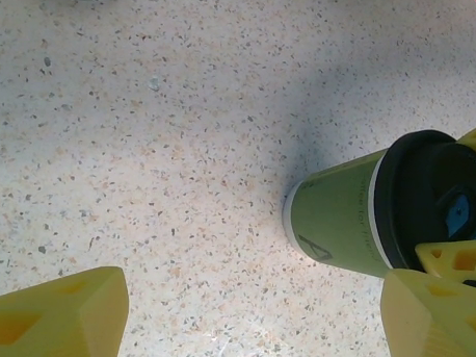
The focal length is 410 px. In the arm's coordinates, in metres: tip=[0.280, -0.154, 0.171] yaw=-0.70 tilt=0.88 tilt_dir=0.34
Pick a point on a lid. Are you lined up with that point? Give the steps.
Lid: pixel (439, 195)
Going straight down, the gripper lands at: (106, 261)
Offset right in the image ≈ 0.127 m
Offset up in the image ≈ 0.034 m
Image right, in the arm's axes = (cos(yaw), sin(yaw)) = (cos(-0.70), sin(-0.70)) = (0.765, -0.644)
Image up, in the arm's axes = (-sin(yaw), cos(yaw)) = (0.644, 0.765)
Move = offset right * image right + offset up * image up = 0.127 * (0.765, -0.644) + 0.034 * (0.644, 0.765) = (0.119, -0.056) m
Target = tip + move = (0.280, -0.154) + (0.119, -0.056) = (0.399, -0.210) m
Length of the move = sqrt(0.119^2 + (-0.056)^2) = 0.132 m
Lined up (within 0.02 m)? 0.132 >= 0.02, so no
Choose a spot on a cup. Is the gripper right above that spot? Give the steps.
Cup: pixel (358, 215)
Going straight down, the gripper lands at: (106, 261)
Offset right in the image ≈ 0.107 m
Offset up in the image ≈ 0.025 m
Image right, in the arm's axes = (cos(yaw), sin(yaw)) = (cos(-0.70), sin(-0.70)) = (0.765, -0.644)
Image up, in the arm's axes = (-sin(yaw), cos(yaw)) = (0.644, 0.765)
Move = offset right * image right + offset up * image up = 0.107 * (0.765, -0.644) + 0.025 * (0.644, 0.765) = (0.098, -0.050) m
Target = tip + move = (0.280, -0.154) + (0.098, -0.050) = (0.378, -0.204) m
Length of the move = sqrt(0.098^2 + (-0.050)^2) = 0.110 m
Lined up (within 0.02 m)? 0.110 >= 0.02, so no
